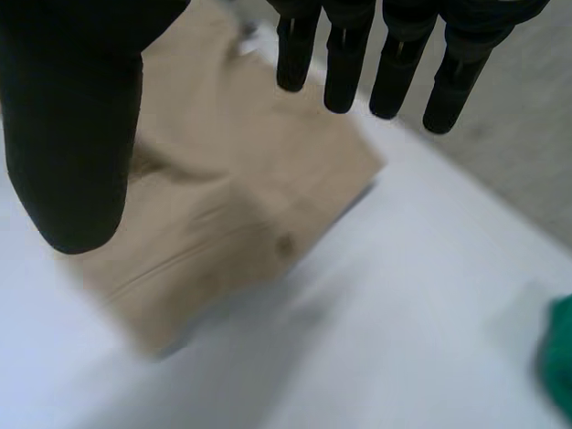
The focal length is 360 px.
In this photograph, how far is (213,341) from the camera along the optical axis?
0.229m

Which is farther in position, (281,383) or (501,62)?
(501,62)

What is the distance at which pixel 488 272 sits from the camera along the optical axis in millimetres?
419

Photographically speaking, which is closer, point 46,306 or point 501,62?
point 46,306

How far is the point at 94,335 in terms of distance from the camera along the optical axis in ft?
0.689

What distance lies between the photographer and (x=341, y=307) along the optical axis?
28.8cm

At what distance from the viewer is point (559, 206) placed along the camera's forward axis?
1.921ft

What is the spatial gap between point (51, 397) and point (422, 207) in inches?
16.88

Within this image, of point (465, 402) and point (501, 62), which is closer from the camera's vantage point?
point (465, 402)

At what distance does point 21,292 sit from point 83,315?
0.126 ft

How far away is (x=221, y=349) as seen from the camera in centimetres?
22.7

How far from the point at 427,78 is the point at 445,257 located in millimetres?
390

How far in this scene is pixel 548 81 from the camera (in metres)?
0.543

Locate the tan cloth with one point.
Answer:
(224, 216)

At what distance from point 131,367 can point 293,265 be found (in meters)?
0.144

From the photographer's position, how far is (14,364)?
188 mm

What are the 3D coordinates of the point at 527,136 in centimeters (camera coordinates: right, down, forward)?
(39.3, -12.7, 58.0)

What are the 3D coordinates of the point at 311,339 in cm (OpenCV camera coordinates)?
(1.8, 8.9, 25.8)
